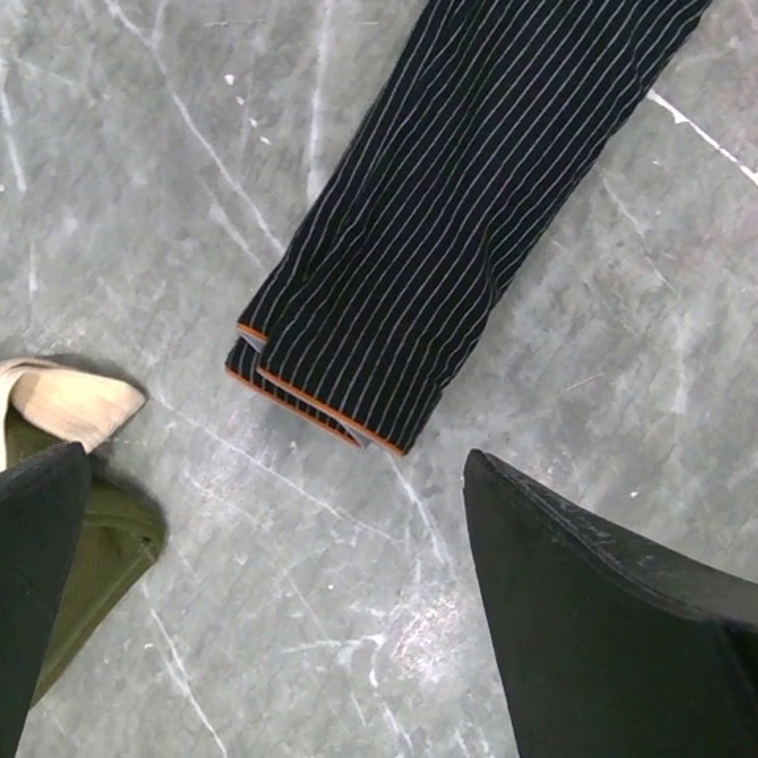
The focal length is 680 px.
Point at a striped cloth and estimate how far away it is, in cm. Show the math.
Position in the image: (523, 75)
Edge pixels: (365, 116), (540, 235)
Span in pixels = √((540 - 365)² + (235 - 116)²) = 212 px
Real span ≈ 8.4 cm
Depth = focal length × real span / span in pixels = 680 × 8.4 / 212 = 26.9 cm
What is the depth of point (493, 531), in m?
0.125
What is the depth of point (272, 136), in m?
0.285
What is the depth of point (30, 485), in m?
0.119
